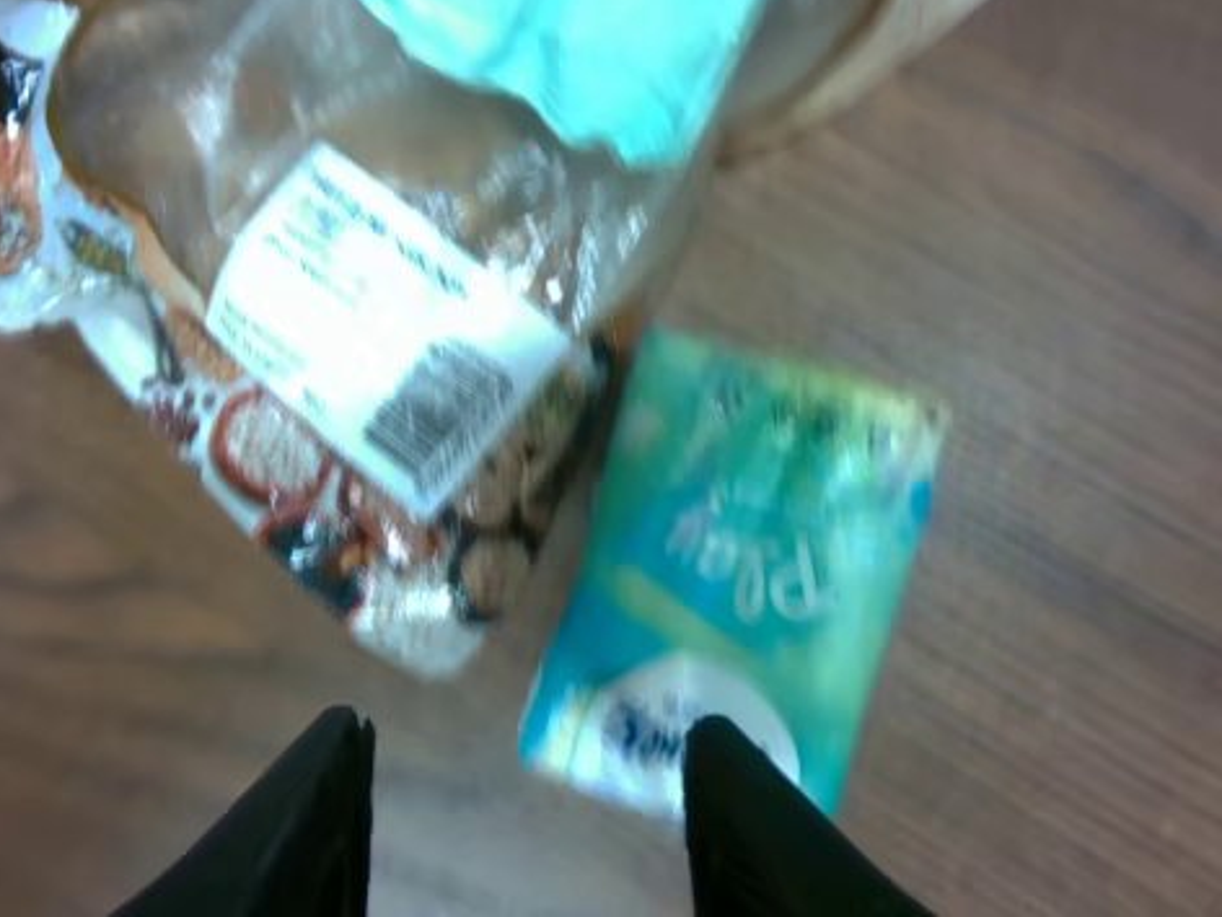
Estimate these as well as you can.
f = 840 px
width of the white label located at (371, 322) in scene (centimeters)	4.9
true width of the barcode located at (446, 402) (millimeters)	15
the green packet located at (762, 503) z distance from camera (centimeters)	12.8
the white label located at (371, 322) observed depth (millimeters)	129
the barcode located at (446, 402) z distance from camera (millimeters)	133
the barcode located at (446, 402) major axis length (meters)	0.024
